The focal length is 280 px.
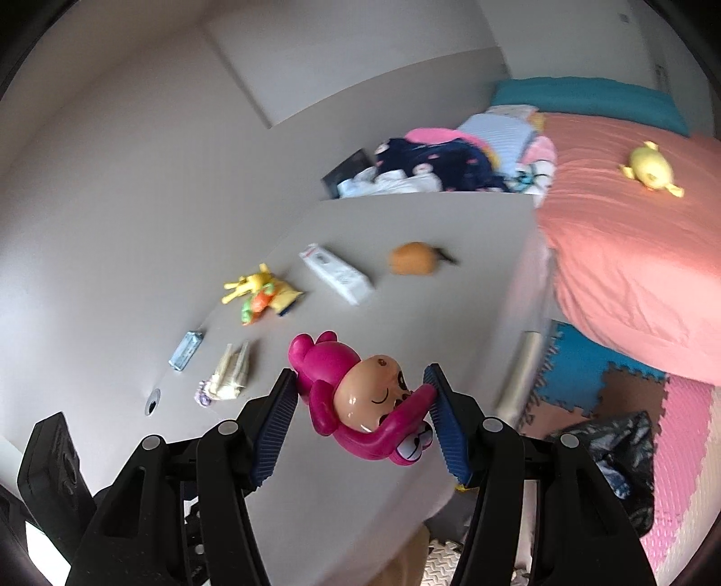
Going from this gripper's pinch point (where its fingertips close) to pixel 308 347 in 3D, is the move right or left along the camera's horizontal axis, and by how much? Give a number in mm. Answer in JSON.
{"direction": "left", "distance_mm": 22}

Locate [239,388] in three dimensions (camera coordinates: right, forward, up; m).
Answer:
(-0.152, 0.314, -0.106)

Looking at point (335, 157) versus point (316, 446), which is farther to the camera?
point (335, 157)

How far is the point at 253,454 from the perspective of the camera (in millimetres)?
67

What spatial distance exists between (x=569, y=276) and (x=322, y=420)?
789 millimetres

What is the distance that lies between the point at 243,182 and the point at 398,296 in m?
0.420

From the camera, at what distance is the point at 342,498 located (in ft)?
0.585

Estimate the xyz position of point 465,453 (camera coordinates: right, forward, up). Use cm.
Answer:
(3.0, 6.6, -4.2)

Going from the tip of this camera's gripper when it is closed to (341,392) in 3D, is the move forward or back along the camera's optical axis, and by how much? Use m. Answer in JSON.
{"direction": "back", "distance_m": 0.037}

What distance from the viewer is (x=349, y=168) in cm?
65.7

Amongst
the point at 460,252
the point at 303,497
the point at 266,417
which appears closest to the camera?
the point at 266,417

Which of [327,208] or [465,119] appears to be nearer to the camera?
[327,208]

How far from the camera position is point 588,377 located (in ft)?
2.234

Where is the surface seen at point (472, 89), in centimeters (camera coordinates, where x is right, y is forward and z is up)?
(59.1, 103.6, 112.5)

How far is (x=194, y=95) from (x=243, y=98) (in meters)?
0.110

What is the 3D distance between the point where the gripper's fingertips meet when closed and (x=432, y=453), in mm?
111

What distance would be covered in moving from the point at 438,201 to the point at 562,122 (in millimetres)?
1327

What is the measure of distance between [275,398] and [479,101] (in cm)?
166.1

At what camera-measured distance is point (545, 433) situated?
0.660 m

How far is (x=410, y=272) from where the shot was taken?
0.290 meters

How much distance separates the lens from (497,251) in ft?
0.886

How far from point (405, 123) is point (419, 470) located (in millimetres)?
937

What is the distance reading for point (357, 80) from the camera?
0.596m

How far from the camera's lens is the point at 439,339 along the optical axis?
0.238 meters

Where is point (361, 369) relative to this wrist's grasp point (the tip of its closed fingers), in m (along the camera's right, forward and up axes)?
(-0.001, -0.035, 0.014)

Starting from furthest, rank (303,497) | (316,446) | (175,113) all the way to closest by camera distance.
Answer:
(175,113) → (316,446) → (303,497)

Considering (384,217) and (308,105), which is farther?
(308,105)
